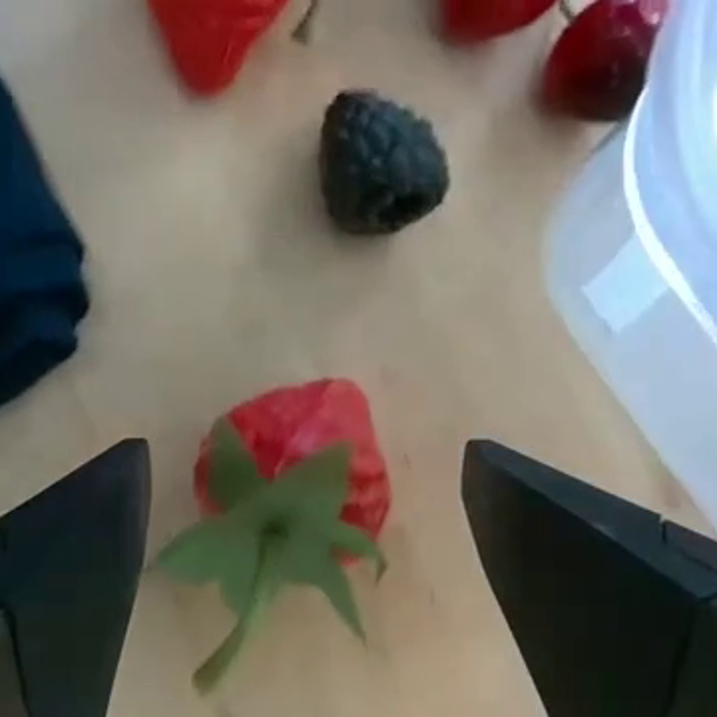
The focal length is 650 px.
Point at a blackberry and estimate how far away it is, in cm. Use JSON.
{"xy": [383, 162], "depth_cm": 11.3}
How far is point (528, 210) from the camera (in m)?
0.136
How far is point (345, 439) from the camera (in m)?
0.108
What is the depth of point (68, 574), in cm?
6.9
